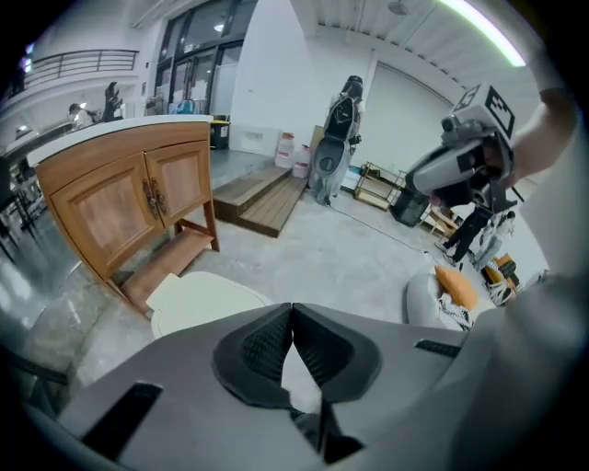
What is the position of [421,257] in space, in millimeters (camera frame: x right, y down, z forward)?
(1624, 255, 1377)

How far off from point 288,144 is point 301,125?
520 mm

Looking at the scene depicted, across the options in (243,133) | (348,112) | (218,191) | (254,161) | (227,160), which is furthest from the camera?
(243,133)

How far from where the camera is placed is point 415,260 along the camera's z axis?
1.28 meters

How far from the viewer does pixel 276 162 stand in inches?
85.64

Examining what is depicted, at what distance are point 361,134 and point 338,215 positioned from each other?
1.73 meters

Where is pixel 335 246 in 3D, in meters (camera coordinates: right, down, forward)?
(0.377, 0.088, 1.181)

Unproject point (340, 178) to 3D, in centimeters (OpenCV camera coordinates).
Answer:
(72.0, -89.0, 194.2)

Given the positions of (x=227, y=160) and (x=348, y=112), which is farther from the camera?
(x=227, y=160)

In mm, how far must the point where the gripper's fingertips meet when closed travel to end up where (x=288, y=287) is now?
732

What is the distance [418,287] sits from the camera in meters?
0.78

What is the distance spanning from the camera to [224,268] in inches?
31.43

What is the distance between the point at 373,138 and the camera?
6.491 ft

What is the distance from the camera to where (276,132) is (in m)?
2.12

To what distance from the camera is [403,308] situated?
78.9cm

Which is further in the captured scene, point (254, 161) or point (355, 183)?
point (355, 183)

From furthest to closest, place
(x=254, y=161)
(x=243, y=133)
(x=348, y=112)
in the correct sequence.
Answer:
(x=243, y=133)
(x=254, y=161)
(x=348, y=112)

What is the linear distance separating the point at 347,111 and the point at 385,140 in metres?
1.22

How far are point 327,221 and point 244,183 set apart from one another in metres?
0.97

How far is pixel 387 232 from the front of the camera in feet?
5.38

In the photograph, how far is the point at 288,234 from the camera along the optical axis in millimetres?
1181

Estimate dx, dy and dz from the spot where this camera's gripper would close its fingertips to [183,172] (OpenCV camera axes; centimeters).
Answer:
(-41.7, -29.7, 30.9)

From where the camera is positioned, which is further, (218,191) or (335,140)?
(335,140)

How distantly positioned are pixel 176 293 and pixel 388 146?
320.0 cm

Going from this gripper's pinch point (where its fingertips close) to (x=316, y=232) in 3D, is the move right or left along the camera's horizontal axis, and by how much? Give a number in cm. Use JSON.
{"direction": "right", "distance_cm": 21.5}

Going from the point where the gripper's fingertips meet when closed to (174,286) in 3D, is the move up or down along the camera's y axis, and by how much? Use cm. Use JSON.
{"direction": "down", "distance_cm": 7.3}

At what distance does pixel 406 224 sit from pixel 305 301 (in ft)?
7.81
